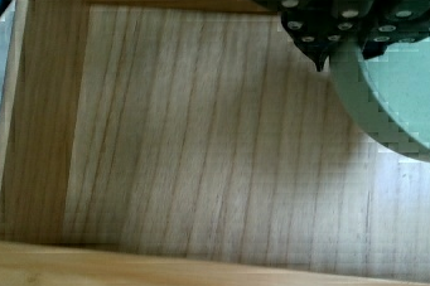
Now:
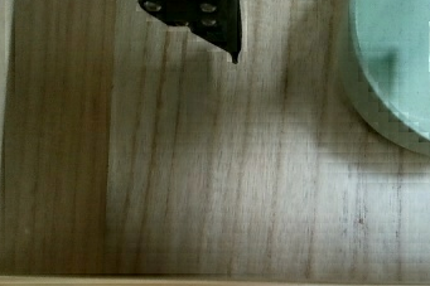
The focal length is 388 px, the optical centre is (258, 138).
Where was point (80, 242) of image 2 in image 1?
[43, 232]
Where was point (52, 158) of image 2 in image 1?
[28, 185]
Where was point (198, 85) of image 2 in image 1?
[127, 139]
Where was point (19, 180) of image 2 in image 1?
[8, 198]
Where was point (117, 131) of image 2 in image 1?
[75, 165]
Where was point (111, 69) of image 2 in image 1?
[74, 126]
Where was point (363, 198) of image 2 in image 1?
[223, 217]
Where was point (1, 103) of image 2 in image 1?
[2, 161]
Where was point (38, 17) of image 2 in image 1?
[25, 112]
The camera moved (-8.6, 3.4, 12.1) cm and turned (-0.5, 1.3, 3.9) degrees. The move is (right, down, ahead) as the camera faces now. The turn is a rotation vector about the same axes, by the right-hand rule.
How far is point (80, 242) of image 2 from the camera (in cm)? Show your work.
In image 1: (43, 232)
Lens distortion: small
With the camera's turn undone = (43, 232) rotated by (0.5, -1.3, -3.9) degrees = (39, 244)
Shift in x = 39 - 80 = -41 px
Pixels from centre = 39 - 258 = -219 px
Depth = (focal length * move right - pixels from centre * move ahead) / shift = (388 * (-8.6) - (-219) * 12.1) / (-41) = (-3336.8 - (-2649.9)) / (-41) = -686.9 / (-41) = 16.8 cm
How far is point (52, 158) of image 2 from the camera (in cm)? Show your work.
In image 1: (28, 185)
Lens distortion: small
With the camera's turn undone = (28, 185) rotated by (0.5, -1.3, -3.9) degrees = (20, 198)
Shift in y = 198 - 158 = 40 px
Pixels from centre = 198 - 138 = 60 px
Depth = (focal length * move down - pixels from centre * move ahead) / shift = (388 * 3.4 - 60 * 12.1) / 40 = (1319.2 - 726) / 40 = 593.2 / 40 = 14.8 cm
